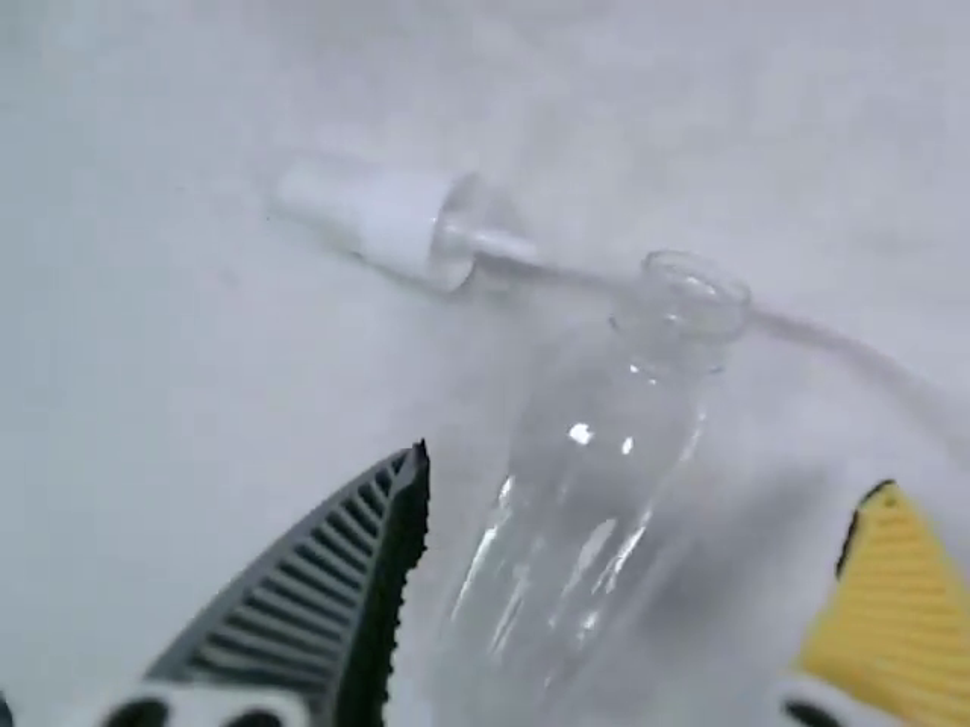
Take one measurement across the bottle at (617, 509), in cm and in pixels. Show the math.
Actual size ≈ 4.5 cm
Opposite edges: (507, 468), (683, 534)
Apparent size = √((683 − 507)² + (534 − 468)²) = 188 px
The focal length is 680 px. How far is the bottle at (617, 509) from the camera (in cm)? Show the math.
Distance = focal length × actual size / apparent size = 680 × 4.5 / 188 = 16.3 cm
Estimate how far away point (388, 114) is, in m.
0.149
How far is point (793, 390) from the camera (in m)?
0.132
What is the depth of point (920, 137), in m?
0.106
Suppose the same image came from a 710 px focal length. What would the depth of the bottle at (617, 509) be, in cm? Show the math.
Distance = focal length × actual size / apparent size = 710 × 4.5 / 188 = 17.0 cm
